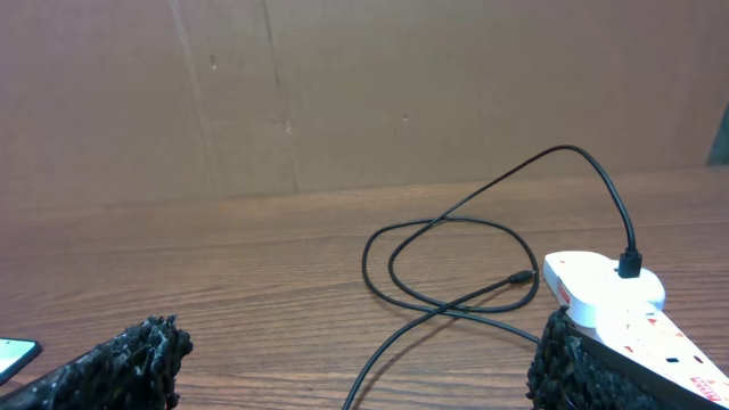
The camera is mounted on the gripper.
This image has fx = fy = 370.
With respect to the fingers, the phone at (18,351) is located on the left.
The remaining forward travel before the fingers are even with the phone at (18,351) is 0.19 m.
